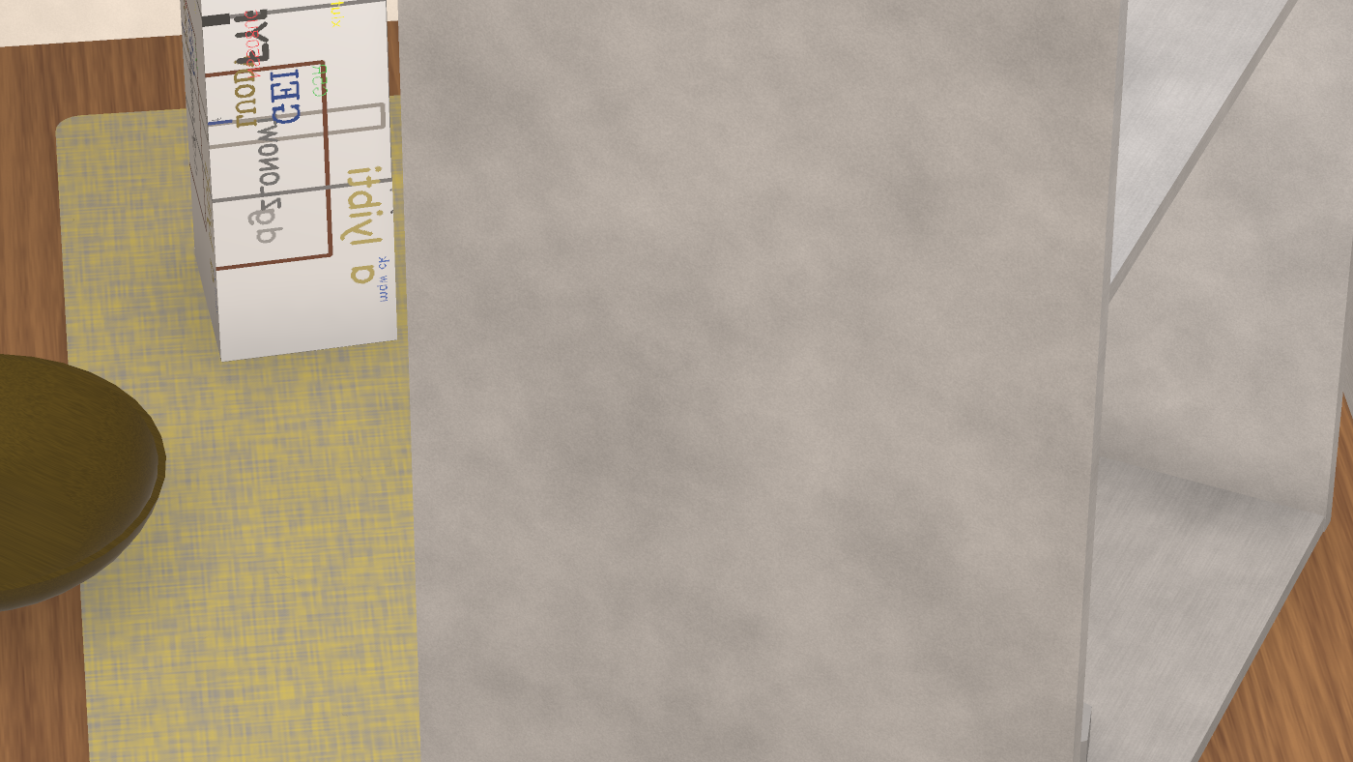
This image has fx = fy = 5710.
1. Please report the distance between the lens and pixel (925, 308). Answer in m.
1.79m.
2. How much further away from here is pixel (371, 278) than pixel (483, 138)? Answer in m.
0.41m.
3. Is pixel (329, 191) further away from the camera than pixel (1228, 73)? Reply YES or NO.
YES.
